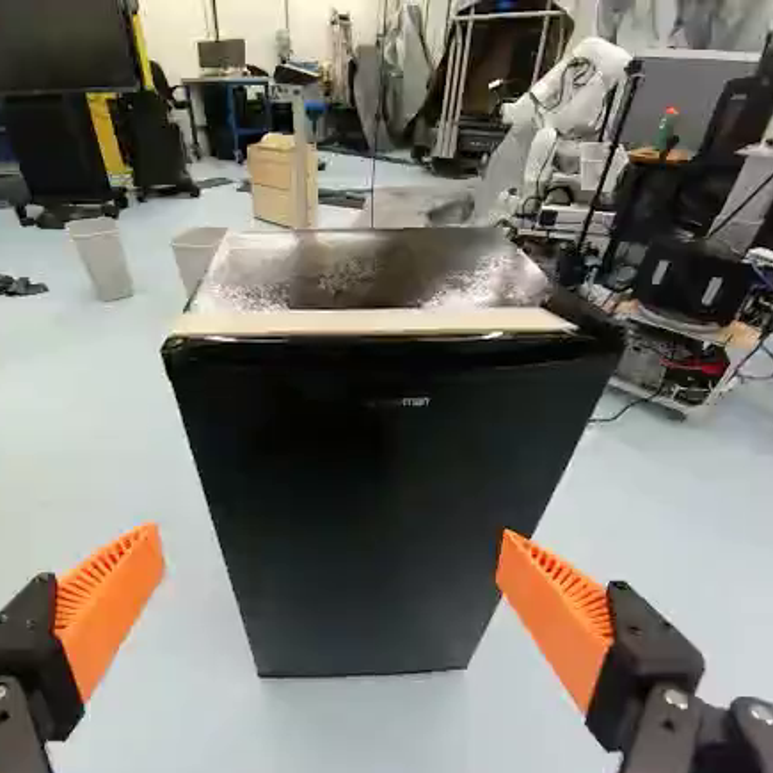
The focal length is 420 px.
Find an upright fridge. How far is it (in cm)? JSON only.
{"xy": [372, 507], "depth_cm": 57.0}
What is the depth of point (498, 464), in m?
0.528
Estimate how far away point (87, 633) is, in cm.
12.4
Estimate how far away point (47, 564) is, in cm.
115.5
